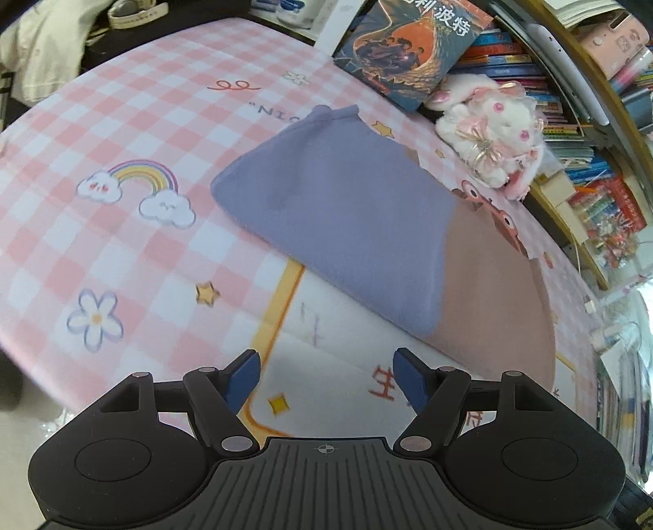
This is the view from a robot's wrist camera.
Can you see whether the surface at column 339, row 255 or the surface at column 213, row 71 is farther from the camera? The surface at column 213, row 71.
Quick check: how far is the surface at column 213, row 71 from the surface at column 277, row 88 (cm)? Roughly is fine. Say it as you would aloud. Eight centimetres.
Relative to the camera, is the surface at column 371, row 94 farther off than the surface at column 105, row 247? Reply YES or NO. YES.
